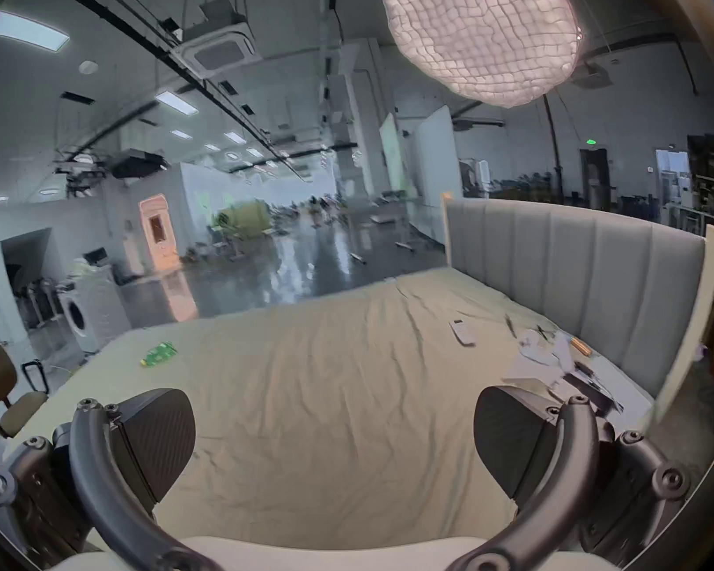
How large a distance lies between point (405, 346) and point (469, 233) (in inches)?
23.95

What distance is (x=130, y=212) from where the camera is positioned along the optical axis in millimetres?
5430

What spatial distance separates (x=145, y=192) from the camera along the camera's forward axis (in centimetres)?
536.3

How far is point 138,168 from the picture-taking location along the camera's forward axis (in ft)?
15.447

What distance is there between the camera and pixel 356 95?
5.120 metres

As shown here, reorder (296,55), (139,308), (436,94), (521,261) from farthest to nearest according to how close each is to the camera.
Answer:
(436,94)
(296,55)
(139,308)
(521,261)

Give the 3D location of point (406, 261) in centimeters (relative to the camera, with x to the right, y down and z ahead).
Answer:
(63.4, -30.1, 317.0)

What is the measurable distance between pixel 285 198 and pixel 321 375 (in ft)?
24.966

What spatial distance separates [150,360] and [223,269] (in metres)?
4.480

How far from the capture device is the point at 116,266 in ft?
16.258

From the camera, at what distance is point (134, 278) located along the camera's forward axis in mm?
5509

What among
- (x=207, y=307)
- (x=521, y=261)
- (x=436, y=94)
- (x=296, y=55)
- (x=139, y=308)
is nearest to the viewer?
(x=521, y=261)

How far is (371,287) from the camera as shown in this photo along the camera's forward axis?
4.025 ft

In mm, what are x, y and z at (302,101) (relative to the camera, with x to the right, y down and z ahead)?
(-1725, -6148, 6726)

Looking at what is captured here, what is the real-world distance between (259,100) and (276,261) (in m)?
6.217

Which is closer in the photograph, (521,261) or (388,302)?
(521,261)

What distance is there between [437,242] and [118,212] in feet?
28.352

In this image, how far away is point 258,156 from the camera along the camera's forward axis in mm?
6862

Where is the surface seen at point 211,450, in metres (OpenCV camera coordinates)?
(-0.314, 0.378, 0.416)

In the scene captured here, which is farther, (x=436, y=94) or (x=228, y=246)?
(x=436, y=94)

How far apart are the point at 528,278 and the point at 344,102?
775.9 cm

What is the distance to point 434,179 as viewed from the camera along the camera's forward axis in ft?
10.466

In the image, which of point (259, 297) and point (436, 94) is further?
point (436, 94)
